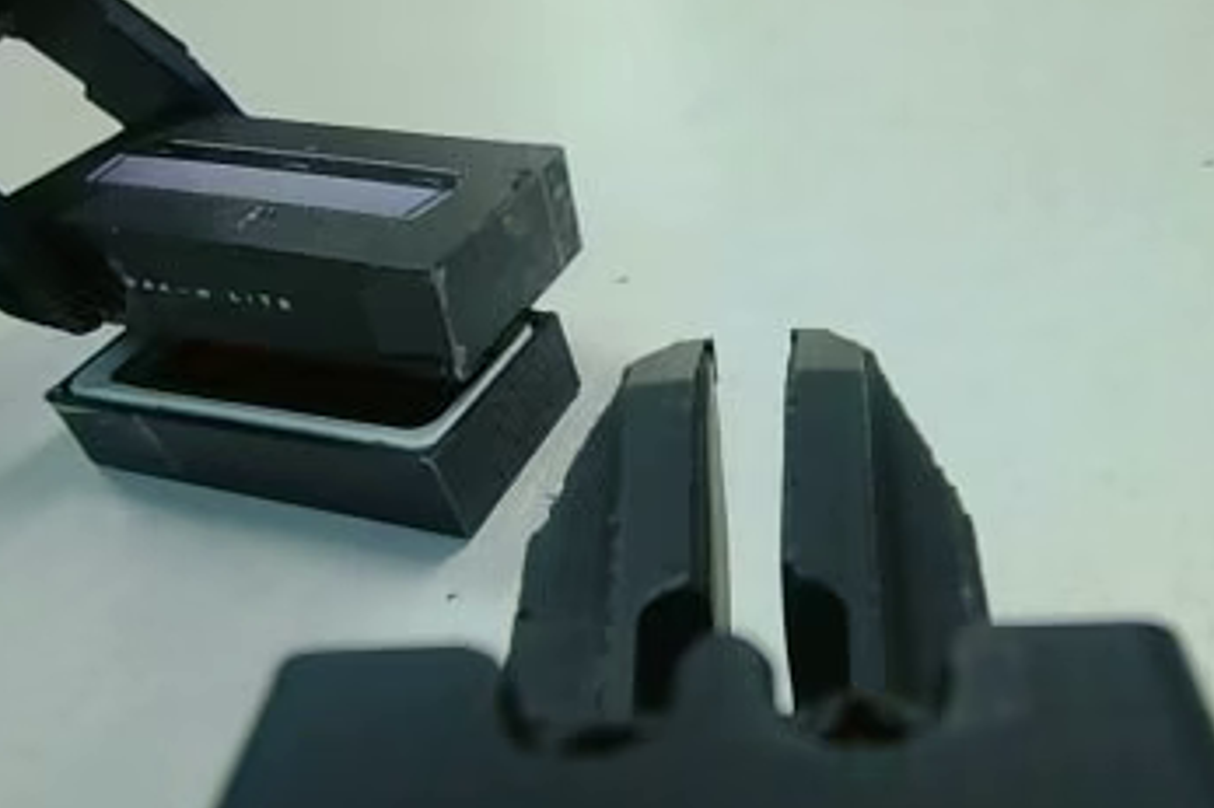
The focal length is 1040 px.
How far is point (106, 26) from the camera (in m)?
0.24
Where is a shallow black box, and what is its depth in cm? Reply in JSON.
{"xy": [404, 466], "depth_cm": 19.8}
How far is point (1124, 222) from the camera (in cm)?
25.6
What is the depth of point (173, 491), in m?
0.23
